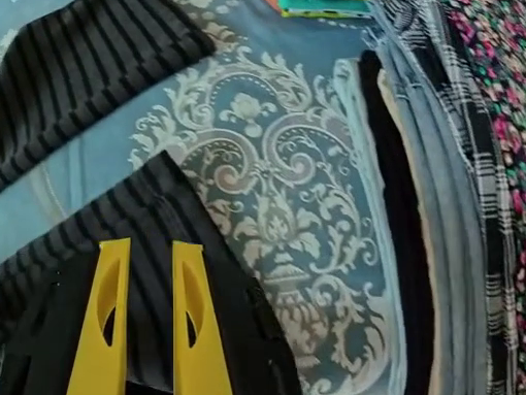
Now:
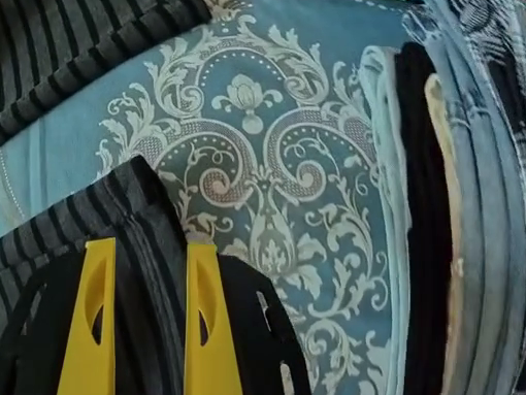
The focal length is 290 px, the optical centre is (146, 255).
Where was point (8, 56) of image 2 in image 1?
[46, 85]
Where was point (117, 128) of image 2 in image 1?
[145, 140]
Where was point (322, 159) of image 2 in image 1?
[310, 151]
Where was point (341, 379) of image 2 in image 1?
[348, 326]
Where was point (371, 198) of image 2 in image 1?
[353, 176]
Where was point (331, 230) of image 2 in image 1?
[322, 204]
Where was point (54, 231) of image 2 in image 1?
[96, 220]
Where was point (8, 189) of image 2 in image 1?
[51, 193]
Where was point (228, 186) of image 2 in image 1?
[237, 177]
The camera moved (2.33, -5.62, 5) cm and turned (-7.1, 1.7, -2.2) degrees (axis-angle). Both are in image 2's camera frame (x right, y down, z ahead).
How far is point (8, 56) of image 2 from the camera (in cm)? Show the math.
In image 1: (46, 85)
Lens distortion: too large to triangulate
Depth by eye ≈ 29.4 cm
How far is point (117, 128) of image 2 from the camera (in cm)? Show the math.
In image 1: (145, 140)
Lens distortion: too large to triangulate
Depth by eye ≈ 25.9 cm
